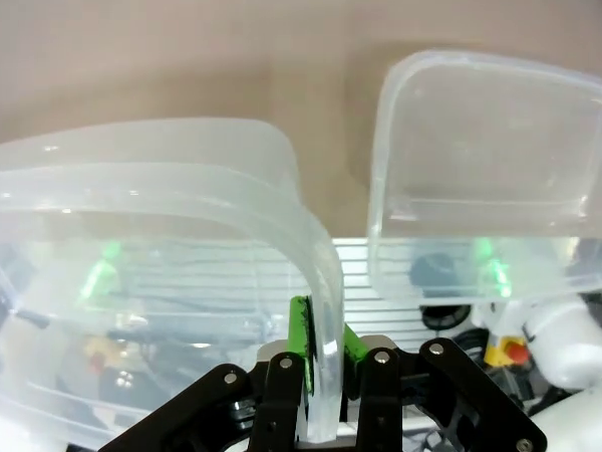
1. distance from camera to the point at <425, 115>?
31.4 cm
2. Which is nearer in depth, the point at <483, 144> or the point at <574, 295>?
The point at <483, 144>
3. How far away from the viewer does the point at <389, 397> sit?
8.7 cm
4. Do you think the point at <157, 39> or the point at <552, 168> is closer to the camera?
The point at <157, 39>
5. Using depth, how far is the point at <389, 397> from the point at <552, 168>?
37.0 cm
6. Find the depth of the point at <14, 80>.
28.7 cm
